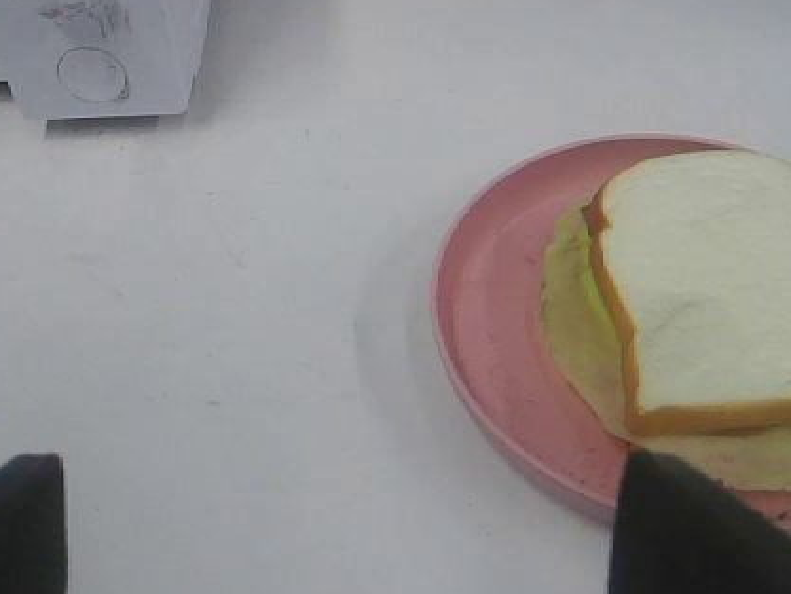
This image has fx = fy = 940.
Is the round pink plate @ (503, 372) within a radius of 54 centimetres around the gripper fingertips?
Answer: yep
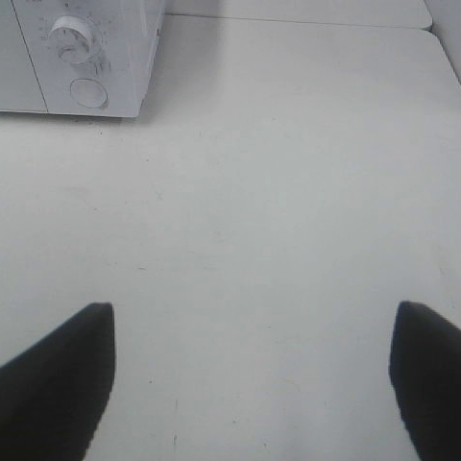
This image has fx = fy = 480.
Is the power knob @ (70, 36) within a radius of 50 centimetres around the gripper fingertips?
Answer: yep
